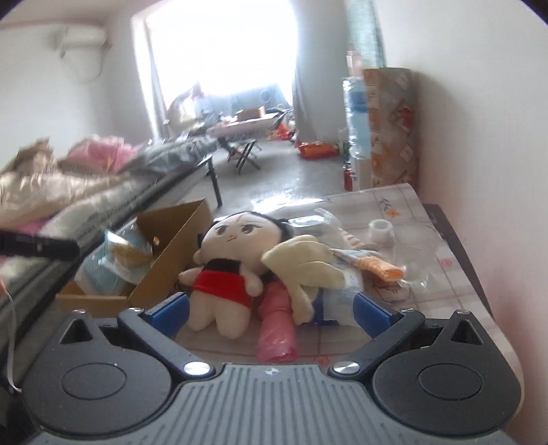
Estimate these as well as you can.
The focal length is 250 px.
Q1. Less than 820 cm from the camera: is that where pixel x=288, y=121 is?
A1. Yes

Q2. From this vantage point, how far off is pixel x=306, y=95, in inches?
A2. 96.0 in

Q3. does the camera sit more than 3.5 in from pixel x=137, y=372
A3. No

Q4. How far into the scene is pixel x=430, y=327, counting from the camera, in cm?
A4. 7.2 cm

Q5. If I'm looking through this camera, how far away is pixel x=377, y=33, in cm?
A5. 103.5 cm

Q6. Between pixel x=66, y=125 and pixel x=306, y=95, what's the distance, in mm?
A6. 2803 mm

